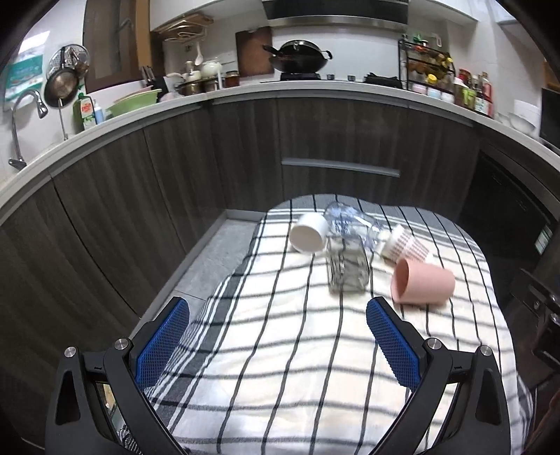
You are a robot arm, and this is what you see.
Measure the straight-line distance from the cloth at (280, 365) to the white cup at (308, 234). Estimated: 0.233 metres.
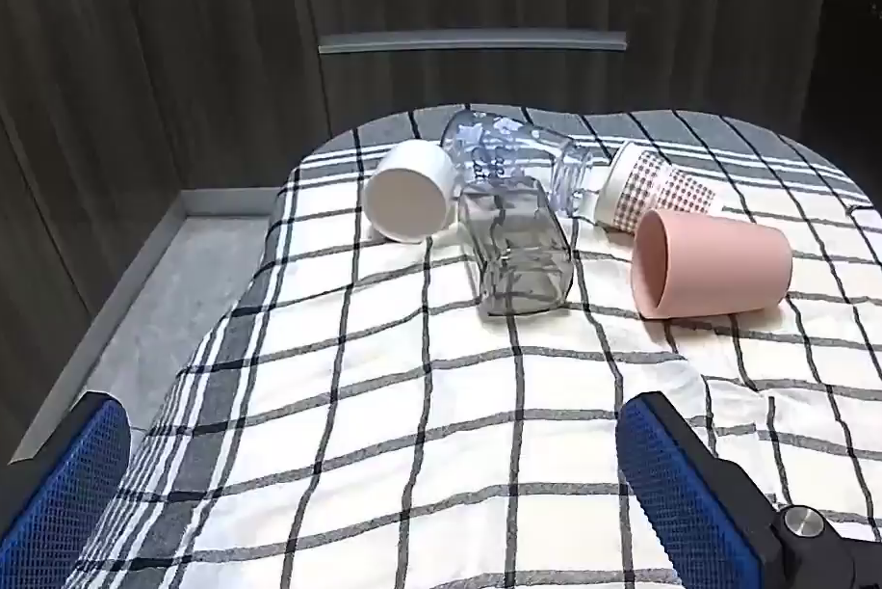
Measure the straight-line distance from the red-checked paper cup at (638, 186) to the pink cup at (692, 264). Estimated: 0.097 metres.
